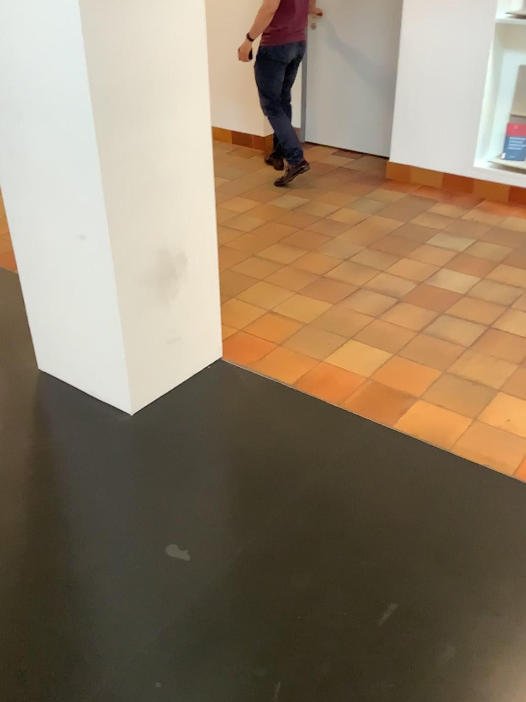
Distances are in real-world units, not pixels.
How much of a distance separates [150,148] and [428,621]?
1837 mm

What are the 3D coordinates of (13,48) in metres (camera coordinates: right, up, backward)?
(-0.85, 1.03, -2.49)

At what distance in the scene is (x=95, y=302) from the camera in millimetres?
2831

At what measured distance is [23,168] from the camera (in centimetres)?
275

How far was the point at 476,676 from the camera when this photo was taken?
6.55 feet

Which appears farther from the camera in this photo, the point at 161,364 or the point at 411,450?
the point at 161,364

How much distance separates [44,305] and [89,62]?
110cm

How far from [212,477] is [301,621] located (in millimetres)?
717

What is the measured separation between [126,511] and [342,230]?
9.02ft

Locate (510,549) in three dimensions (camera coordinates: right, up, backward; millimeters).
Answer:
(814, -652, -2390)

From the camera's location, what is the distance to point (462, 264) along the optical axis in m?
4.28

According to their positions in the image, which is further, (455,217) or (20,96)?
(455,217)

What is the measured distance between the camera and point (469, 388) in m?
3.19

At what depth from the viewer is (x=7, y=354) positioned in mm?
3487

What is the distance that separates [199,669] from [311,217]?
3466 mm

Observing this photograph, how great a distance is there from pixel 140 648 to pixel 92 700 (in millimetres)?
192

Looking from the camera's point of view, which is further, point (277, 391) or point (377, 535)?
point (277, 391)

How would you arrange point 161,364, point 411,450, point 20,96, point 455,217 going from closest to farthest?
point 20,96 → point 411,450 → point 161,364 → point 455,217

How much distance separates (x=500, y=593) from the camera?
224 centimetres

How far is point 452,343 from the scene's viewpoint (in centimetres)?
352

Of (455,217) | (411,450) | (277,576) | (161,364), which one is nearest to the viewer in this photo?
(277,576)

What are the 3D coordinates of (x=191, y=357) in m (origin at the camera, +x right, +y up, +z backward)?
(-0.32, -0.03, -3.27)

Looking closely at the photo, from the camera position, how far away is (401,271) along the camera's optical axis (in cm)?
420
